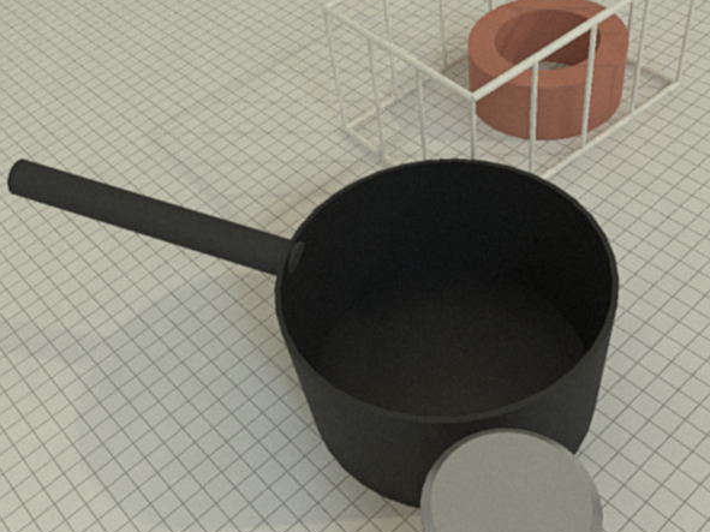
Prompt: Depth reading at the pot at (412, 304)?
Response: 52.4 centimetres, roughly.

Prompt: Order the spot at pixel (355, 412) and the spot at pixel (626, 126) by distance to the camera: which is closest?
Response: The spot at pixel (355, 412), by the look of it.

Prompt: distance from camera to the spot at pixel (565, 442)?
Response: Depth: 41.9 centimetres.

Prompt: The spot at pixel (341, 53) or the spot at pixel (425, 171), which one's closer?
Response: The spot at pixel (425, 171) is closer.

